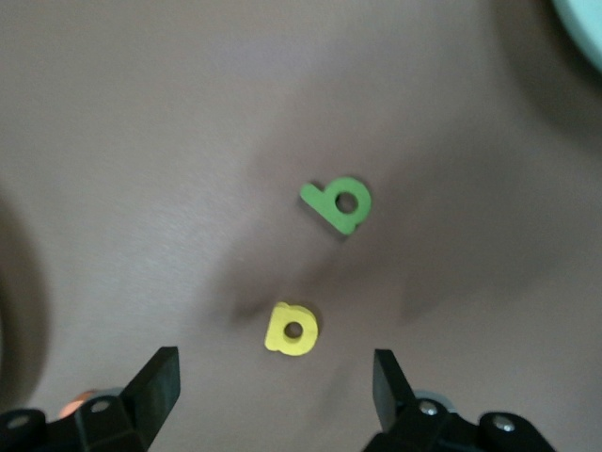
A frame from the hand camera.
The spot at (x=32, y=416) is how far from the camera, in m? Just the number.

0.102

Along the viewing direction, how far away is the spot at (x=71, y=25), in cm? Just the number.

17.4

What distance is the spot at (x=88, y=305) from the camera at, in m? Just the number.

0.192

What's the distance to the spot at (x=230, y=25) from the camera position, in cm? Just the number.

17.4

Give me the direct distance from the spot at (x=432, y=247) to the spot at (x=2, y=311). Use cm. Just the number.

22.9

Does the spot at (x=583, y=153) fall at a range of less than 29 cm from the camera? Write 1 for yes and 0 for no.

1

